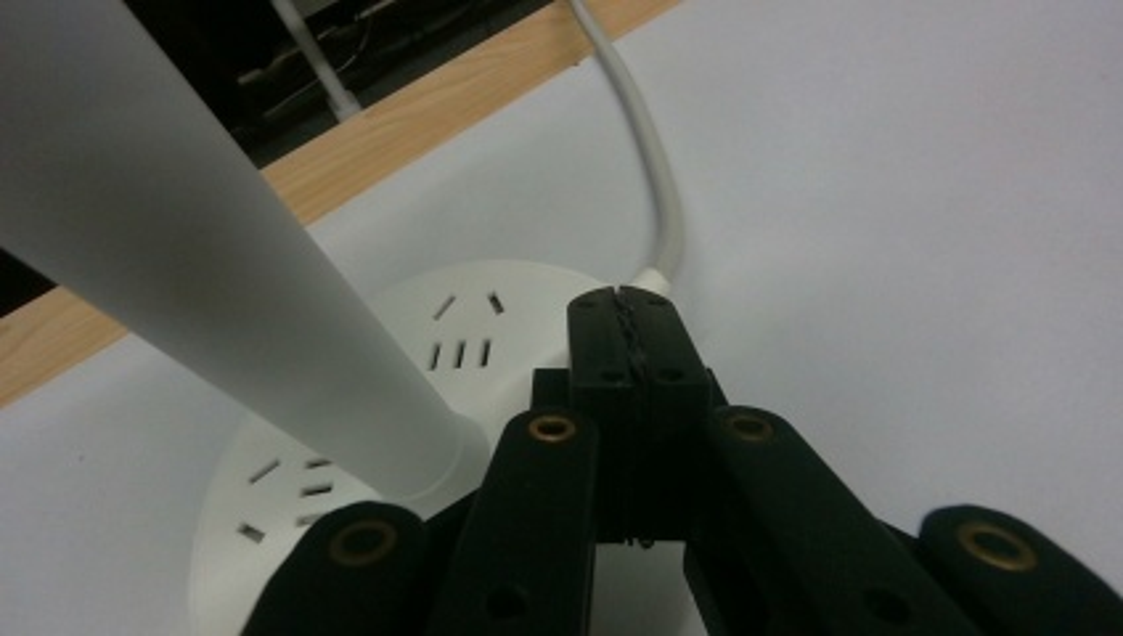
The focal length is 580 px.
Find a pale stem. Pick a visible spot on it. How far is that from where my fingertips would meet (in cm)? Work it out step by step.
Where the fingertips would meet: at (613, 351), depth ~ 11.2 cm
Pale stem: at (199, 253), depth ~ 6.0 cm
Forward = object depth - fingertip depth = 6.0 - 11.2 = -5.2 cm
Right of the fingertips ~ -4.9 cm
Down from the fingertips ~ -1.3 cm
Straight-line distance = sqrt(forward**2 + right**2 + down**2) = sqrt((-5.2)**2 + (-4.9)**2 + (-1.3)**2) = 7.3 cm
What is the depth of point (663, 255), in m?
0.173
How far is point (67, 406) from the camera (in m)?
0.204
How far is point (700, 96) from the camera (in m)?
0.215
